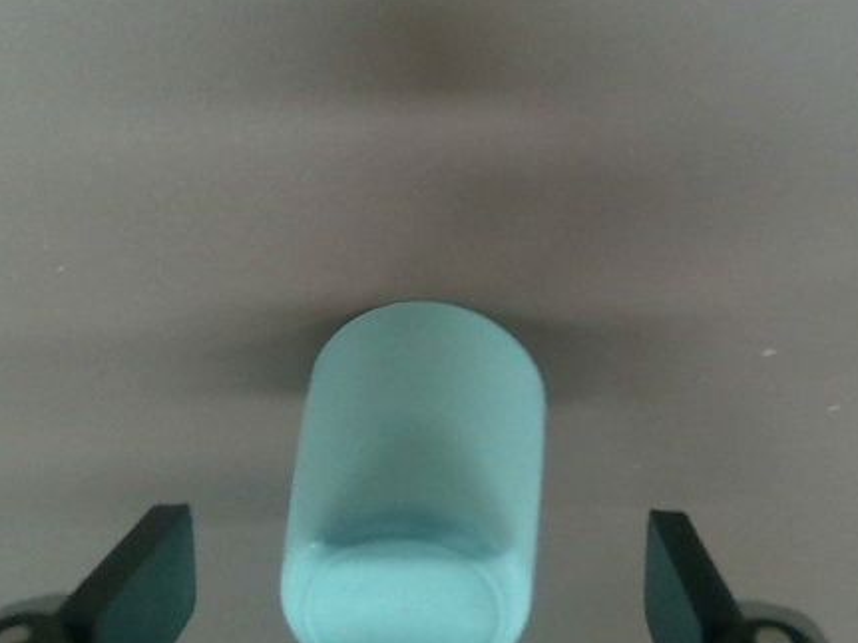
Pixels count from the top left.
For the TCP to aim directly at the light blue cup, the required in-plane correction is 0.3 centimetres to the left and 0.3 centimetres up.
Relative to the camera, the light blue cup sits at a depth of 16.3 centimetres.
